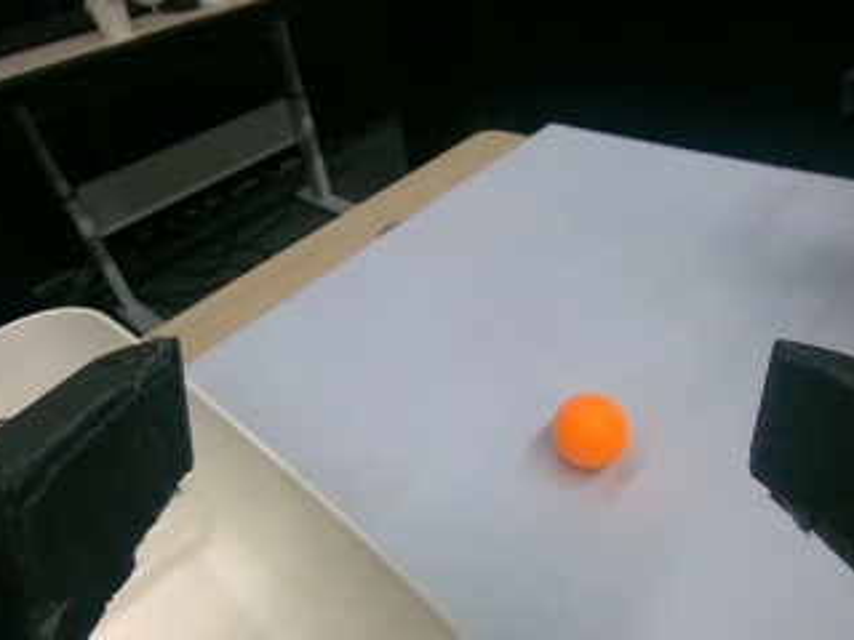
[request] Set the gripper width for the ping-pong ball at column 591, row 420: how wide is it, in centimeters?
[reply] approx. 3.8 cm
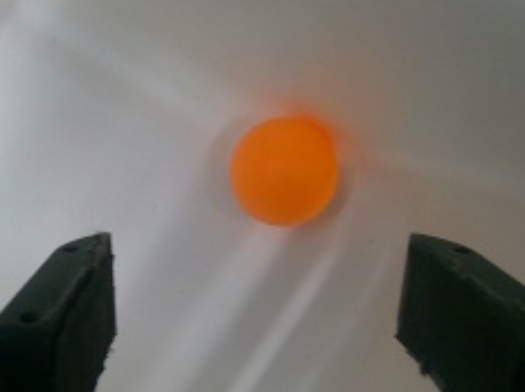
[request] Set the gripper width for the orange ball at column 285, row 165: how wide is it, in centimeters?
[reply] approx. 3.9 cm
